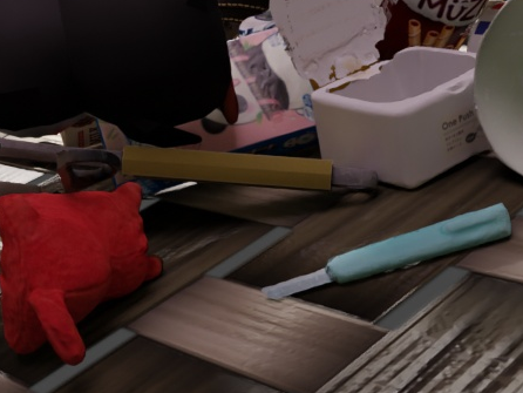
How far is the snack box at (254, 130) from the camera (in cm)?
76.3
